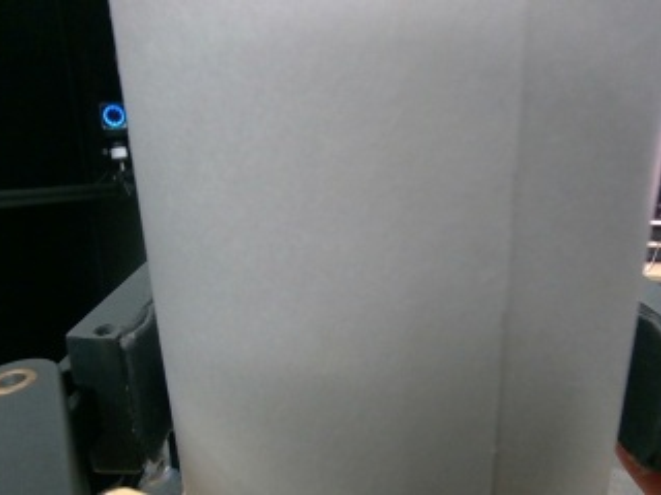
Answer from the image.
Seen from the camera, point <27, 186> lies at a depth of 1083 mm.
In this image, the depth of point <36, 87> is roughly 1095 mm.
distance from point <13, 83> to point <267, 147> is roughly 1293 mm
